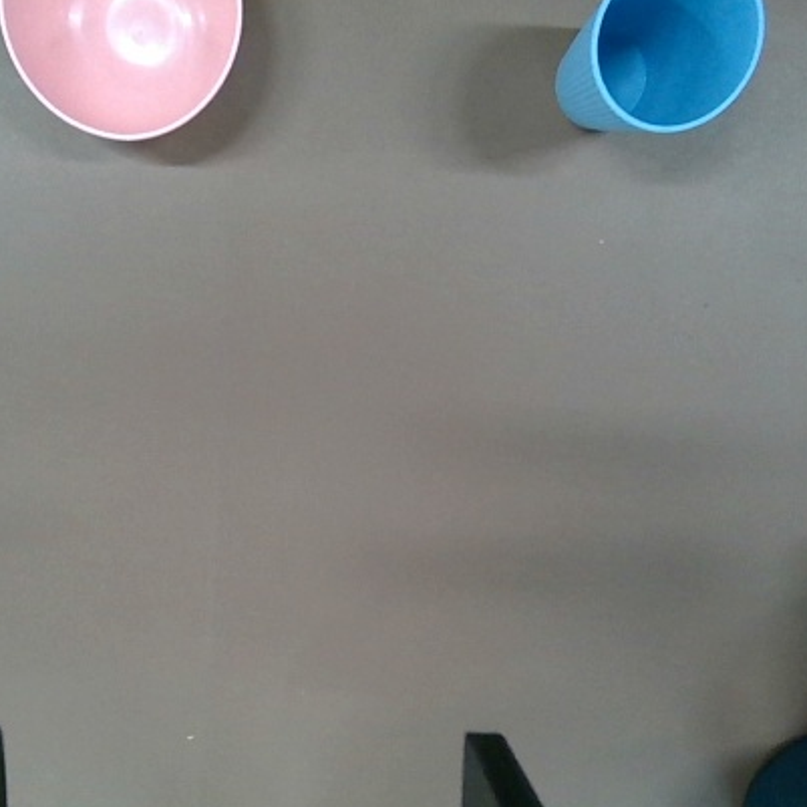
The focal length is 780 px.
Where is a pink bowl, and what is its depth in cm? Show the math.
Position in the image: (123, 59)
Endpoints: (13, 60), (232, 60)
Size in pixels = 232 - 13 = 219 px
Real size ~ 12.3 cm
Depth = focal length * real size / size in pixels = 780 * 12.3 / 219 = 43.8 cm
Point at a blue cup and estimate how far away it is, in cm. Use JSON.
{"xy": [665, 55], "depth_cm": 44.8}
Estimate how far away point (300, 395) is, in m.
0.536
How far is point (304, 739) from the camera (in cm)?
61.6
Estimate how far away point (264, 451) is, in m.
0.549
